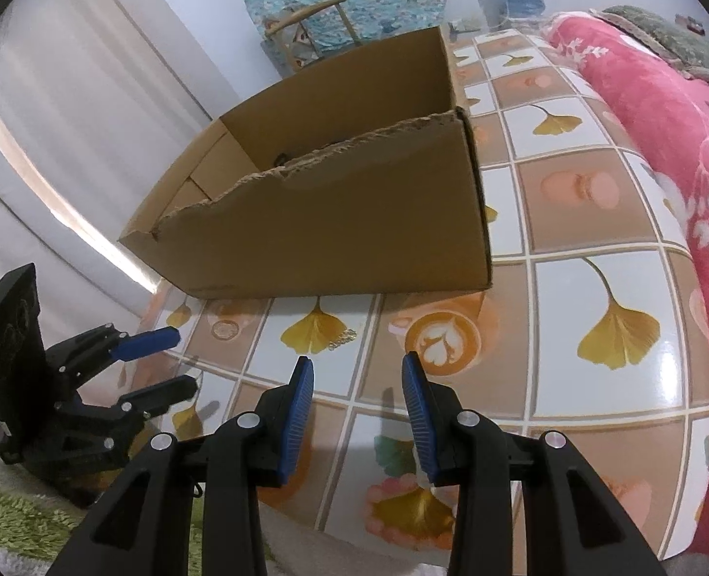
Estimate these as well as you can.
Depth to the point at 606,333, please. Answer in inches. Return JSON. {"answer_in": 4.5}
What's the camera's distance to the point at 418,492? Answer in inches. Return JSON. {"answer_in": 4.8}
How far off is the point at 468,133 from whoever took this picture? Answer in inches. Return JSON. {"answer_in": 3.5}
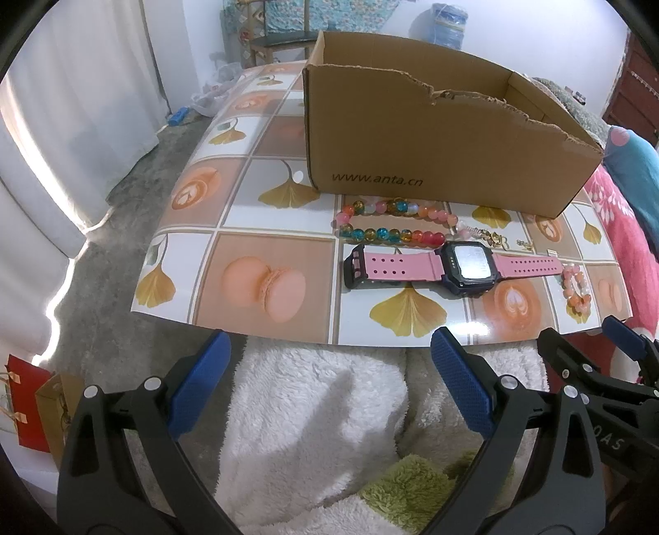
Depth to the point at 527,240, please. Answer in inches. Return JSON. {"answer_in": 7.8}
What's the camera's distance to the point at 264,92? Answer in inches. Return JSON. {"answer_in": 13.4}
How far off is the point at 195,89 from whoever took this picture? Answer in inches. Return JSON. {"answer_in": 44.2}
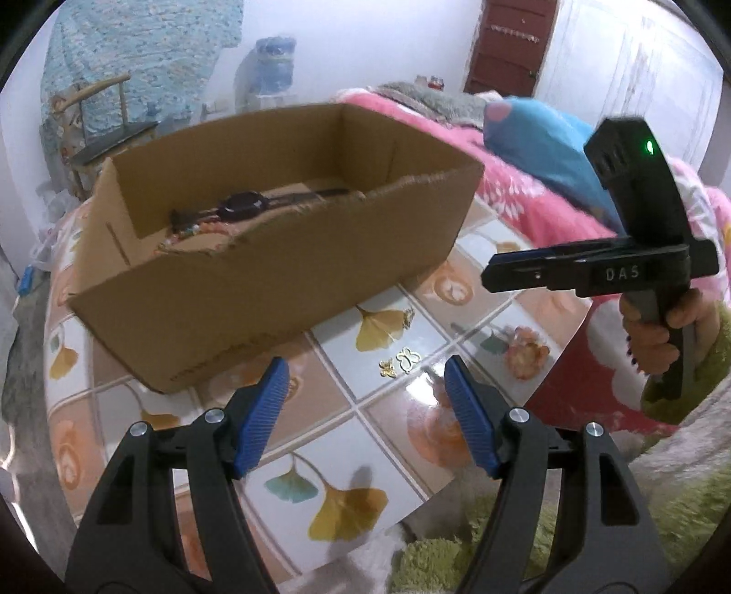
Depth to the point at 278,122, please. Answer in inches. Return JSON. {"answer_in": 10.9}
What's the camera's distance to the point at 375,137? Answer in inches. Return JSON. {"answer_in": 11.7}
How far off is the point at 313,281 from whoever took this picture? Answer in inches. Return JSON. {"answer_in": 6.8}
